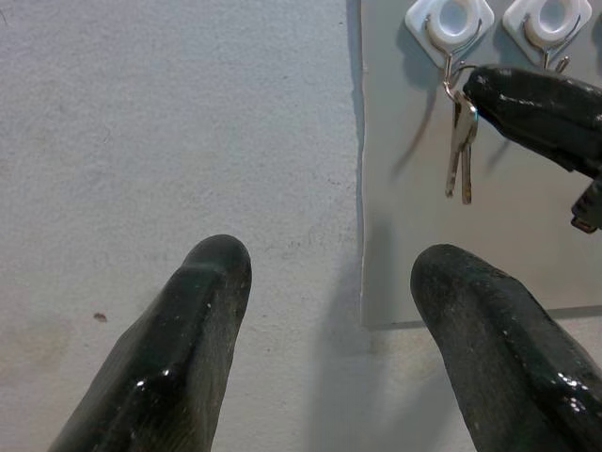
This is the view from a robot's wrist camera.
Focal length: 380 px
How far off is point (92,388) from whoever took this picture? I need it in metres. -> About 0.059 metres.
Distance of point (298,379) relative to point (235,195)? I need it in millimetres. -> About 163 millimetres.
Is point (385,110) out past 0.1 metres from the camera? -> Yes.
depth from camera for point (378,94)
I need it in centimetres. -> About 24.5 centimetres.
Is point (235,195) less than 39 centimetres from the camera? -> Yes.
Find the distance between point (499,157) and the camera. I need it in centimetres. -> About 26.4 centimetres.
